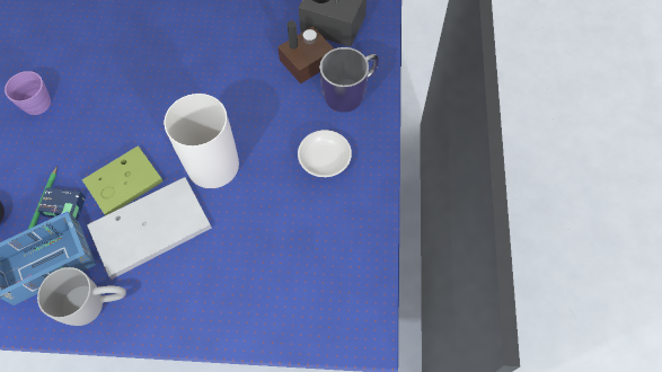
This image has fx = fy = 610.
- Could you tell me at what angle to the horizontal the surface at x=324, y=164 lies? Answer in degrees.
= 1
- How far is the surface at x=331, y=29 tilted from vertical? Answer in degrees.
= 0
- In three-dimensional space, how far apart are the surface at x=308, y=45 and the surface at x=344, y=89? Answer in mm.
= 141
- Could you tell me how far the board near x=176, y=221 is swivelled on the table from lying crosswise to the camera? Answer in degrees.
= 30
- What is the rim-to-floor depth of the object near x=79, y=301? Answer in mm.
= 67
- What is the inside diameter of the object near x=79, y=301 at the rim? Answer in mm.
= 69
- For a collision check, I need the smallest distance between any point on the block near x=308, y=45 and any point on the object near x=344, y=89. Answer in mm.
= 28
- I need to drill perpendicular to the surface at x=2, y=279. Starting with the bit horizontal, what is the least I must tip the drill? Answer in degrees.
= 2
